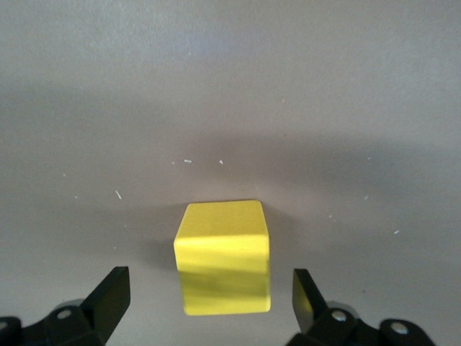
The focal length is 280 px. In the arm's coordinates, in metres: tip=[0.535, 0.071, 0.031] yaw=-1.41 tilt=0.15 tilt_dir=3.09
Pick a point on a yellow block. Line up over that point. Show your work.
Yellow block: pixel (224, 263)
Going straight down, the gripper lands at: (213, 275)
Gap right in the picture ≈ 0.007 m
Gap up in the picture ≈ 0.018 m
Picture right, in the arm's axes = (cos(yaw), sin(yaw)) = (cos(-1.41), sin(-1.41)) = (0.160, -0.987)
Picture up, in the arm's axes = (-sin(yaw), cos(yaw)) = (0.987, 0.160)
Move = gap right × picture right + gap up × picture up = 0.007 × (0.160, -0.987) + 0.018 × (0.987, 0.160) = (0.019, -0.004) m
Goal = tip + move = (0.535, 0.071) + (0.019, -0.004) = (0.554, 0.067) m
Length of the move = √(0.019² + (-0.004)²) = 0.019 m
Already lined up (within 0.02 m)? 0.019 < 0.02, so yes
